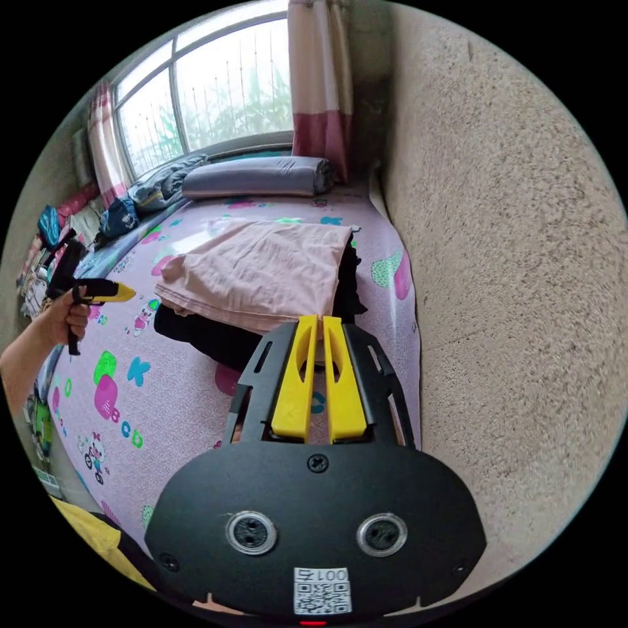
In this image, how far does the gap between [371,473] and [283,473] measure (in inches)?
0.99

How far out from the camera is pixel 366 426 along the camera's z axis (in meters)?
0.060

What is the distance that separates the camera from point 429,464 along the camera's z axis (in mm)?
40

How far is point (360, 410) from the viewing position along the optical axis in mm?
66

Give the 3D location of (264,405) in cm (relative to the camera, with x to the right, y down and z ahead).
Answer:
(-2.0, 3.3, 6.6)

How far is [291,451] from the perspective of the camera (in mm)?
47

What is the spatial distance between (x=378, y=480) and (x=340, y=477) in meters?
0.011

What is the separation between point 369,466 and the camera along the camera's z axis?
4.2 cm

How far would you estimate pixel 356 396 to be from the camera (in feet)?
0.233

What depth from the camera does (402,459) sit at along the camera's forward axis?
4.3cm

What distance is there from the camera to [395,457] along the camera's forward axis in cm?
4.4

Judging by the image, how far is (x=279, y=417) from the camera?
6.4cm

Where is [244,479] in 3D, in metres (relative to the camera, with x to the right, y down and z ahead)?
(-0.020, 0.045, 0.038)

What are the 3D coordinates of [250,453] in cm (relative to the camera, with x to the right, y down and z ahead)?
(-2.0, 4.0, 4.6)
